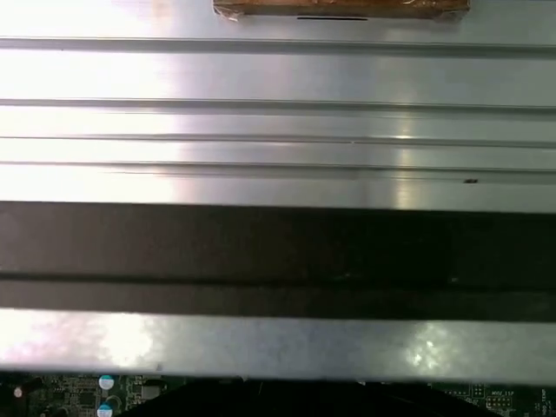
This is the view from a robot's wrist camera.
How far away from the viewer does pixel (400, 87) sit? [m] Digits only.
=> 0.217
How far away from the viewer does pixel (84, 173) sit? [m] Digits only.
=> 0.221
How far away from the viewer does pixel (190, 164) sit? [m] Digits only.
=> 0.221
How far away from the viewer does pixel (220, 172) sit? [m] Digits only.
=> 0.221
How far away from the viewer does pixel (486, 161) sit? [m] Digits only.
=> 0.217
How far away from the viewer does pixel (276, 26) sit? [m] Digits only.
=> 0.217
